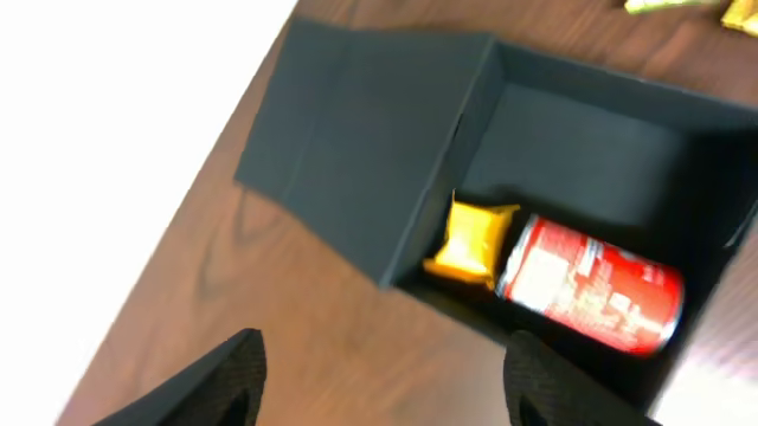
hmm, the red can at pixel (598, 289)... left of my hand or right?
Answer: right
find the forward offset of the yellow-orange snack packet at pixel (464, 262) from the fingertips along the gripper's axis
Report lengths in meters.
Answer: 0.200 meters
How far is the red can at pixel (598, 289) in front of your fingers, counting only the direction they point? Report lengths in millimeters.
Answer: 127 millimeters
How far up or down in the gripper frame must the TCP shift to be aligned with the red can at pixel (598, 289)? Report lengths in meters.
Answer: down by 0.078 meters
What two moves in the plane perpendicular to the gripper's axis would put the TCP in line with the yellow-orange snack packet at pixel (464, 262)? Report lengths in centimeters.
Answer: right by 7.0 centimeters; down by 10.5 centimeters
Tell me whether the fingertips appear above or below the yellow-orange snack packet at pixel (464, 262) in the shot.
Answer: below
